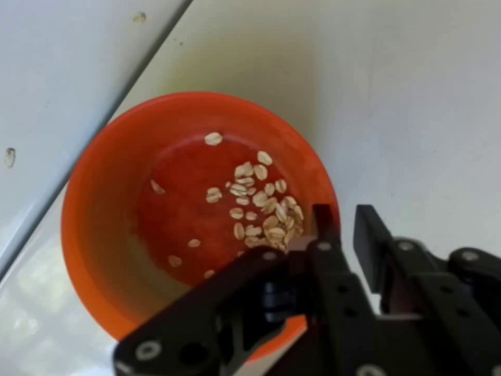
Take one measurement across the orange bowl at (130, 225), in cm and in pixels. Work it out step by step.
Physical size ≈ 11.2 cm
Edges: (64, 256), (298, 134)
Apparent size = √((298 − 64)² + (256 − 134)²) = 264 px
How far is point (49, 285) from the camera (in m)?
0.23
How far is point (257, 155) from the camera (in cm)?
20.1
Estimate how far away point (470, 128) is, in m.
0.23
